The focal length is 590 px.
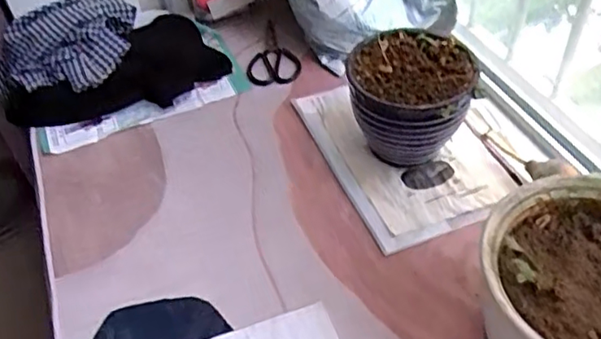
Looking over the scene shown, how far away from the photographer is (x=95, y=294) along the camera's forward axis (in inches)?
31.32

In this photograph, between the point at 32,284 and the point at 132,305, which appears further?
the point at 32,284

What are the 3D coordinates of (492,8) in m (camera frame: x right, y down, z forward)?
(0.351, -0.294, 1.085)

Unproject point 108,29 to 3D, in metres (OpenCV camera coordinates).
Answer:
(-0.359, -0.261, 1.089)

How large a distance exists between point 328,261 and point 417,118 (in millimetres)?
226

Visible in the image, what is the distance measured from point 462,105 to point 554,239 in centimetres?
23.7

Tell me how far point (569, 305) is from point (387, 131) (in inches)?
13.32

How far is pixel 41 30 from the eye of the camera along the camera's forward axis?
1.11 meters

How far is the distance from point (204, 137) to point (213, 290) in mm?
296

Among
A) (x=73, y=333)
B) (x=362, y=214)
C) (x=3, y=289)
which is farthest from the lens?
(x=3, y=289)

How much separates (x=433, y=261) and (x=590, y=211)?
22.3cm

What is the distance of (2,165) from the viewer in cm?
182.4

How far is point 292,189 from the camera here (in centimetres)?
89.2

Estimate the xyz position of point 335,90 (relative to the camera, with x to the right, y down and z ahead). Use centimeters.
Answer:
(6.3, -14.1, 106.3)

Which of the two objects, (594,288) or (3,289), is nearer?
(594,288)

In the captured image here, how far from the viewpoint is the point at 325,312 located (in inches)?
30.19

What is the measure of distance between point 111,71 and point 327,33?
40.0 centimetres

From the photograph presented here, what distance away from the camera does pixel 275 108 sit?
1035 millimetres

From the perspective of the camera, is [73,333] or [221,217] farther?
[221,217]

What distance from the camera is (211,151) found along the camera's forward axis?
970 millimetres

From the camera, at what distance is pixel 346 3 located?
1.04 m

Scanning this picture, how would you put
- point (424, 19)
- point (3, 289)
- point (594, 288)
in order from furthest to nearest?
point (3, 289) → point (424, 19) → point (594, 288)

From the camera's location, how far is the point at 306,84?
107.1 centimetres
